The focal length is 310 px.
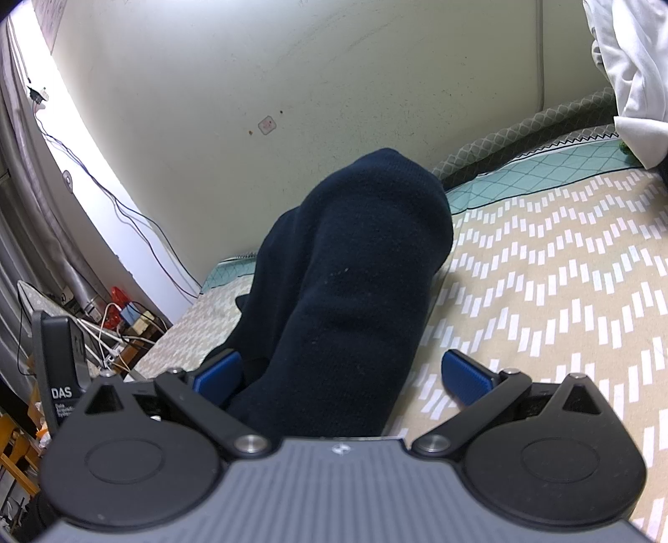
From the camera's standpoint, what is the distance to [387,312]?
135mm

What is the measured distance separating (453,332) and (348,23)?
350 mm

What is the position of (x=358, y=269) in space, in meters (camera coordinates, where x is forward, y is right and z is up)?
(0.139, 0.005, 0.006)

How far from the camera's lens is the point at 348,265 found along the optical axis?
14.0cm

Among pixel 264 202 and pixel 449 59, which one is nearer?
pixel 449 59

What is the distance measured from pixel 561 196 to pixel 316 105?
317 mm

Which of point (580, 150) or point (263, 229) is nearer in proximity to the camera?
point (580, 150)

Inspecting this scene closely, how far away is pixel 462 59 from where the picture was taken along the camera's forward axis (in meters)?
0.255

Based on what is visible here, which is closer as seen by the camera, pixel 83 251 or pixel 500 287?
pixel 500 287

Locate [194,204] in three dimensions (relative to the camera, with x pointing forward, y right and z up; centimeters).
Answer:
(62.6, -34.3, 17.9)

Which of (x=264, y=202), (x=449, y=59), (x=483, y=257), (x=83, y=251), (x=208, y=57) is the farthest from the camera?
(x=83, y=251)

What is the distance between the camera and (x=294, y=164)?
456mm

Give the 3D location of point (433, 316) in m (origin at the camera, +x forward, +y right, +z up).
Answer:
(0.187, 0.054, -0.020)

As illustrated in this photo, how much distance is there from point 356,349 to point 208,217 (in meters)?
0.625

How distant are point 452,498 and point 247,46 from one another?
495 mm

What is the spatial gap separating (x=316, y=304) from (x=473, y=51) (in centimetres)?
31.8

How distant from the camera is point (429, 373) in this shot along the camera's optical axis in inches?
6.00

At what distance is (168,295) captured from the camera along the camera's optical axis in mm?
801

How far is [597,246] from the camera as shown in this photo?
0.135 meters

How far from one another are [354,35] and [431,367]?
35.6cm

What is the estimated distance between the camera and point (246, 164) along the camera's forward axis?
0.493m

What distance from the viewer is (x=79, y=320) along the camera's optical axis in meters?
0.654

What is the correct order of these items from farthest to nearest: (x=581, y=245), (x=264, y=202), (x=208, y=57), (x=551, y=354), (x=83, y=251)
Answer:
(x=83, y=251)
(x=264, y=202)
(x=208, y=57)
(x=581, y=245)
(x=551, y=354)
